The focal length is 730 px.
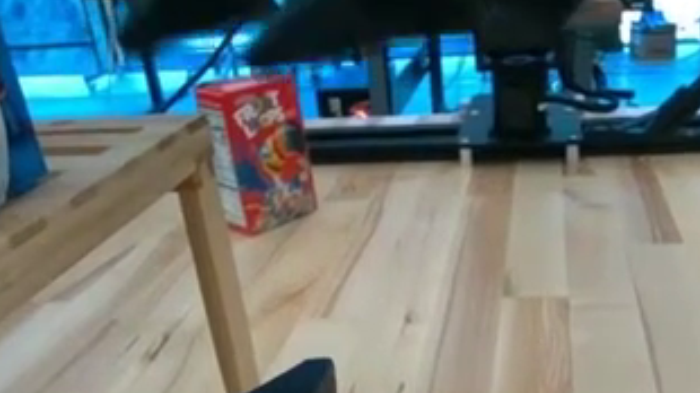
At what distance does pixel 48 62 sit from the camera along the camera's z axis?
514.5 cm

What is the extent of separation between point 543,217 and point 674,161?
7.53 inches

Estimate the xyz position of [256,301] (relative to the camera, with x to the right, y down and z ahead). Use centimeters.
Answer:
(-6.4, 7.5, 52.5)

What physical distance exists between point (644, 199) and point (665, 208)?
0.093 ft

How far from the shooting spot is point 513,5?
0.247 metres

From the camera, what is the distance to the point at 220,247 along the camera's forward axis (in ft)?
1.070

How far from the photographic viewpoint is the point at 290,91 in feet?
2.092

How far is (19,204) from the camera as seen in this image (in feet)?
0.743

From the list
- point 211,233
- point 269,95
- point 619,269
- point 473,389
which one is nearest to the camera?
point 211,233

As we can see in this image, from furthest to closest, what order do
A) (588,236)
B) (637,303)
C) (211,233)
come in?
(588,236)
(637,303)
(211,233)

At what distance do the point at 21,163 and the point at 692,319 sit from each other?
1.223ft

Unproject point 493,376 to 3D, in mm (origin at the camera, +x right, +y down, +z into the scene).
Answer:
(81, 101, 401)

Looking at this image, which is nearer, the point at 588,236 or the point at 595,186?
the point at 588,236

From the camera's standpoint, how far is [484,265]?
533 millimetres

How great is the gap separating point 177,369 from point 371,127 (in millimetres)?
457

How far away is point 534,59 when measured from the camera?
722 mm

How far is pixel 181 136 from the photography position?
0.294 metres

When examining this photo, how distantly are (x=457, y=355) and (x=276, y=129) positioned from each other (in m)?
0.286

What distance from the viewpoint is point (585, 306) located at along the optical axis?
0.457 meters

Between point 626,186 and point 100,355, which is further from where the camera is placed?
point 626,186

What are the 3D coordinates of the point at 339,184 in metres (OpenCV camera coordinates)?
(-0.007, -0.011, 0.744)

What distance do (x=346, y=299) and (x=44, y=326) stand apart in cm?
20.8

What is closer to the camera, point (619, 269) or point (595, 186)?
point (619, 269)
